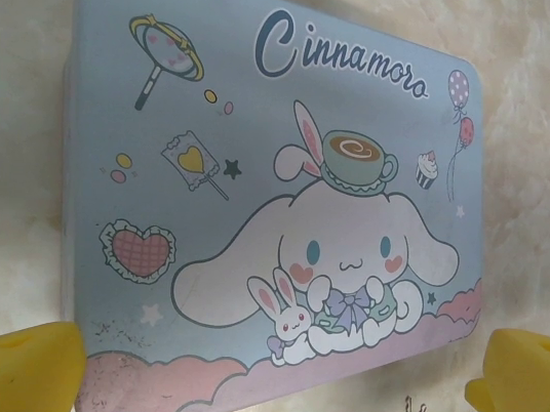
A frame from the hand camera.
Prompt: Compute the depth of the spot at pixel (x=209, y=387) in camera coordinates. [millimeters]
Response: The spot at pixel (x=209, y=387) is at a depth of 117 mm.

Prompt: Compute the depth of the pastel-blue cartoon-dog tin at pixel (x=269, y=155) in camera coordinates. [millimeters]
Response: The pastel-blue cartoon-dog tin at pixel (x=269, y=155) is at a depth of 127 mm.

Prompt: Compute the depth of the spot at pixel (x=222, y=411) in camera coordinates. [millimeters]
Response: The spot at pixel (x=222, y=411) is at a depth of 120 mm.

Prompt: Compute the depth of the spot at pixel (x=529, y=133) in camera coordinates. [millimeters]
Response: The spot at pixel (x=529, y=133) is at a depth of 364 mm.

